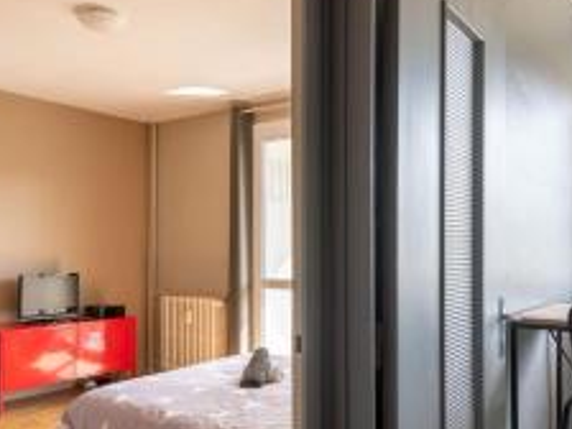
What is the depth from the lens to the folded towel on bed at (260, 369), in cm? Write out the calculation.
Opposite edges: (242, 372), (281, 372)
True span parallel to the image plane ≈ 20.5 cm
Apparent span = 281 - 242 = 39 px
Focal length ≈ 590 px
Distance = focal length · true span / apparent span = 590 · 20.5 / 39 = 310.1 cm
